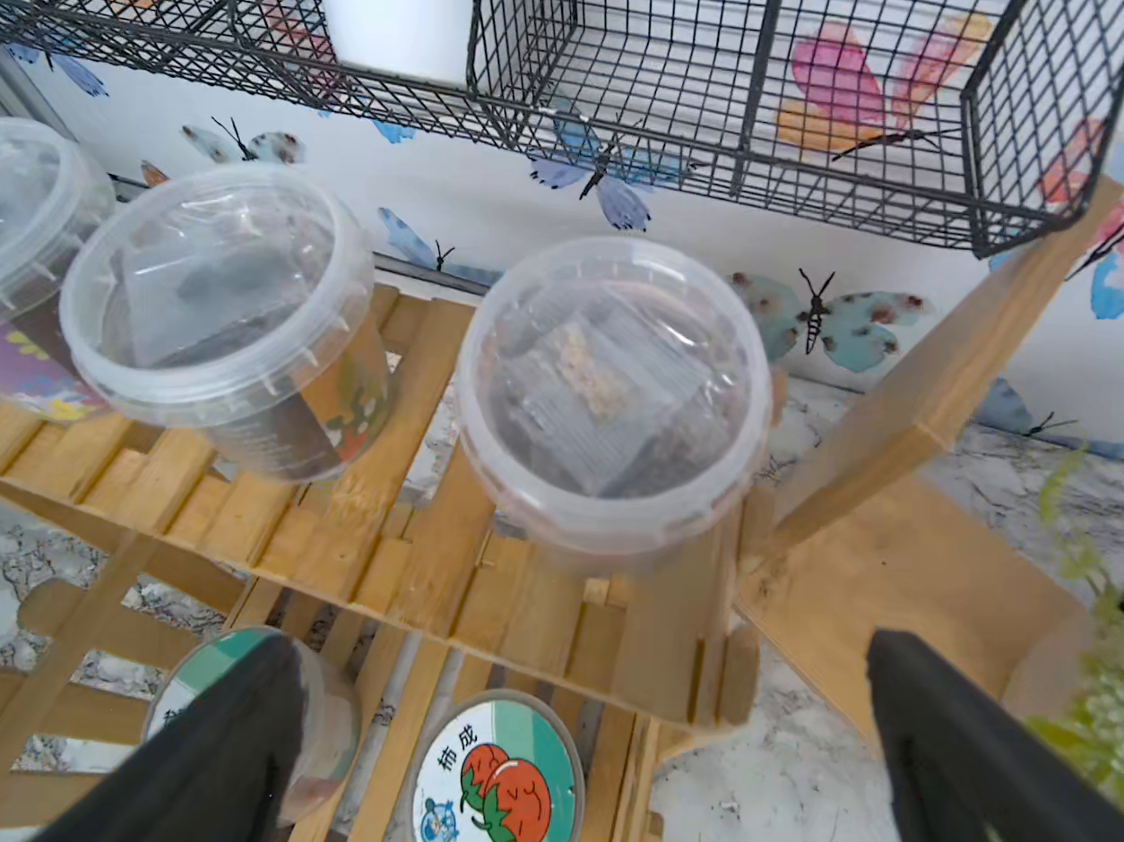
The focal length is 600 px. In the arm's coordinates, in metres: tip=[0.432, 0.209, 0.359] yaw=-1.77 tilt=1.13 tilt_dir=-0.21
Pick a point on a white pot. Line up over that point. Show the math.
White pot: pixel (397, 16)
Where the gripper would land: (569, 784)
Gap right in the picture: about -0.075 m
Gap up in the picture: about 0.234 m
Picture right, in the arm's axes = (cos(yaw), sin(yaw)) = (cos(-1.77), sin(-1.77)) = (-0.198, -0.980)
Picture up, in the arm's axes = (-sin(yaw), cos(yaw)) = (0.980, -0.198)
Move = gap right * picture right + gap up * picture up = -0.075 * (-0.198, -0.980) + 0.234 * (0.980, -0.198) = (0.244, 0.027) m
Target = tip + move = (0.432, 0.209) + (0.244, 0.027) = (0.676, 0.236) m
Distance to move = sqrt(0.244^2 + 0.027^2) = 0.245 m
Lined up already (within 0.02 m)? 0.245 >= 0.02, so no
